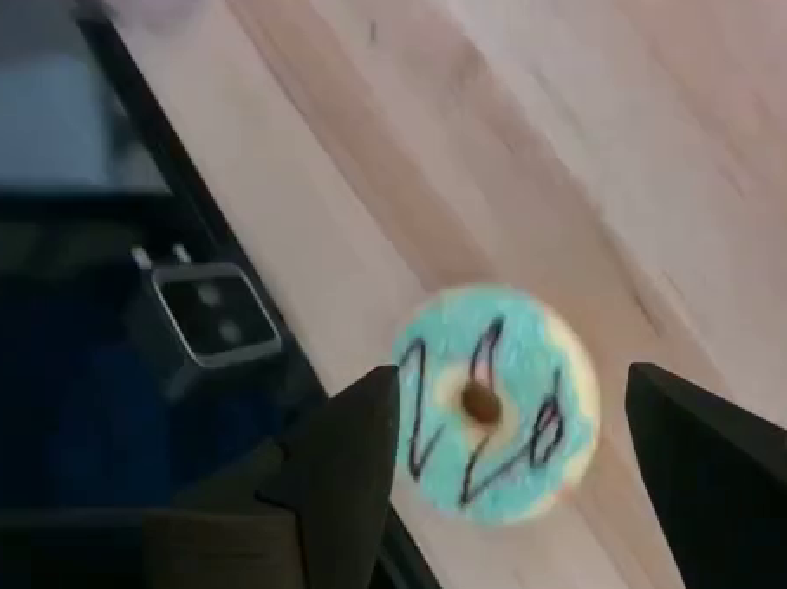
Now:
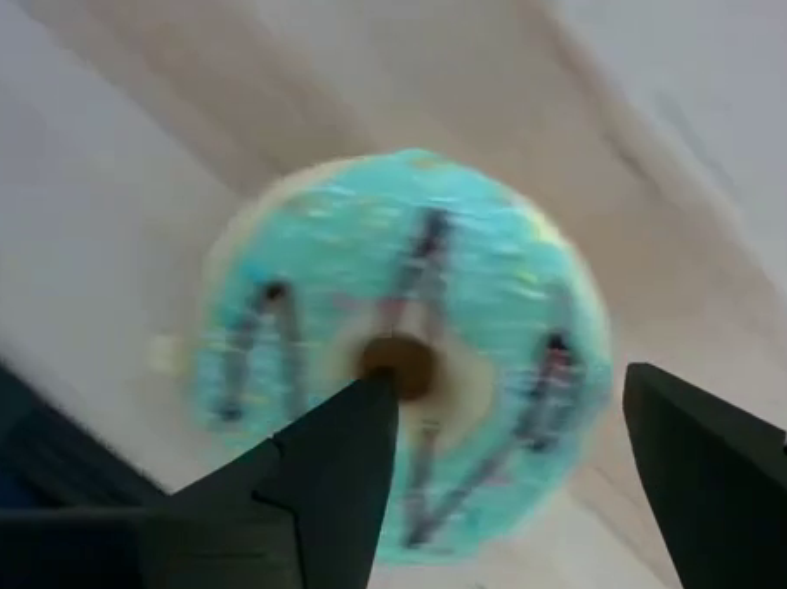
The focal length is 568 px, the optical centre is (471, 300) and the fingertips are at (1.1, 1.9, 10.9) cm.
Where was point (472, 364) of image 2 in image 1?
[509, 406]
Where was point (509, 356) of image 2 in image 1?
[527, 404]
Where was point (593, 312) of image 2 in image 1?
[577, 389]
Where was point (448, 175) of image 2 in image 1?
[510, 303]
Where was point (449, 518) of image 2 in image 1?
[482, 493]
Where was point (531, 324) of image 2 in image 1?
[540, 389]
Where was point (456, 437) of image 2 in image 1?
[496, 447]
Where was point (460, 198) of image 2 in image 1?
[513, 315]
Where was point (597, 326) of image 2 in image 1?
[581, 394]
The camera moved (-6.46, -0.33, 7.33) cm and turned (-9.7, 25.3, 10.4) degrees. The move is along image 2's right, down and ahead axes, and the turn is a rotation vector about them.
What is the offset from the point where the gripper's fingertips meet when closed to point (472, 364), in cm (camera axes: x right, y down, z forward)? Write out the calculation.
Same point in image 1: (509, 406)
Lens distortion: small
Without the rotation = (509, 406) rotated by (9.7, -25.3, -10.4) degrees = (261, 326)
Disparity in x = 261 - 472 = -211 px
Pixels from centre = 261 - 471 = -210 px
Depth = (focal length * move right - pixels from centre * move ahead) / disparity = (568 * (-6.46) - (-210) * 7.33) / (-211) = (-3669.28 - (-1539.3)) / (-211) = -2129.98 / (-211) = 10.1 cm
Right of the camera = (x - centre x) * depth / focal length = (472 - 471) * 10.1 / 568 = 0.0 cm
Down from the camera = (y - centre y) * depth / focal length = (364 - 300) * 10.1 / 568 = 1.1 cm
Offset = (right, down, depth) - fingertips = (0.0, 1.1, 10.1) - (1.1, 1.9, 10.9) = (-1.1, -0.8, -0.8) cm
Would closing now pinch that exact spot? yes
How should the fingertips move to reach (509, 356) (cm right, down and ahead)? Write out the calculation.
Same point in image 1: (527, 404)
Lens distortion: small
Without the rotation = (527, 404) rotated by (9.7, -25.3, -10.4) degrees = (280, 320)
Disparity in x = 280 - 509 = -229 px
Pixels from centre = 280 - 471 = -191 px
Depth = (focal length * move right - pixels from centre * move ahead) / disparity = (568 * (-6.46) - (-191) * 7.33) / (-229) = (-3669.28 - (-1400.03)) / (-229) = -2269.25 / (-229) = 9.9 cm
Right of the camera = (x - centre x) * depth / focal length = (509 - 471) * 9.9 / 568 = 0.7 cm
Down from the camera = (y - centre y) * depth / focal length = (356 - 300) * 9.9 / 568 = 1.0 cm
Offset = (right, down, depth) - fingertips = (0.7, 1.0, 9.9) - (1.1, 1.9, 10.9) = (-0.4, -0.9, -1.0) cm
Would closing now pinch that exact spot? maybe
